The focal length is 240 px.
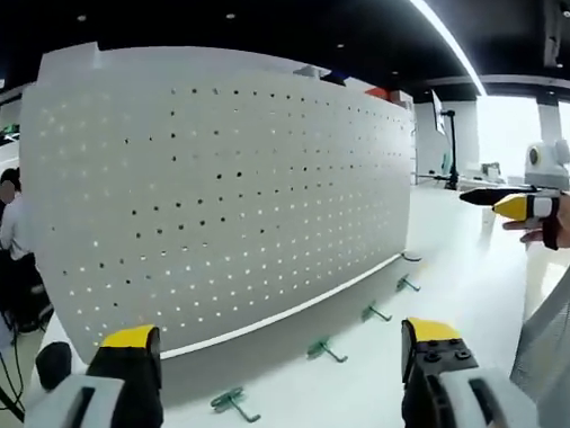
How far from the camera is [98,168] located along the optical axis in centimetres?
18.7

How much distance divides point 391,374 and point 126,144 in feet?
1.313

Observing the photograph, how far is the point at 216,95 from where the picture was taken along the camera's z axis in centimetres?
24.6

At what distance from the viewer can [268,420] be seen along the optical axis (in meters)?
0.176

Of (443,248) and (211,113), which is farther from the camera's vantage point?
(443,248)

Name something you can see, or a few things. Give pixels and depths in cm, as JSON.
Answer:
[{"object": "white counter", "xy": [343, 415], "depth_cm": 17.7}, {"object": "perforated mounting plate", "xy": [220, 189], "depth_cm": 27.2}]

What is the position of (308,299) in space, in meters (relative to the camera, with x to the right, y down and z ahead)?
(0.040, 0.146, 0.390)

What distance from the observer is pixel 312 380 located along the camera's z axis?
232mm

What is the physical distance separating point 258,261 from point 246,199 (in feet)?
0.288

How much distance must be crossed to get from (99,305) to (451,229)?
39.02 inches

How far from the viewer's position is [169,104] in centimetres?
21.8

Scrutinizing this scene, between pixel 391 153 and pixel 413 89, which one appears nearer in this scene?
pixel 391 153

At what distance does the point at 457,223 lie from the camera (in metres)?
0.792

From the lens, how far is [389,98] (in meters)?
4.163

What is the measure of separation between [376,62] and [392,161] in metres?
3.780

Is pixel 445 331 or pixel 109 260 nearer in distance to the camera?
pixel 445 331

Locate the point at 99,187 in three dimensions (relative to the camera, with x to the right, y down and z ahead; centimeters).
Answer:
(-19.1, -2.8, 19.1)

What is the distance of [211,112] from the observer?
0.247 meters
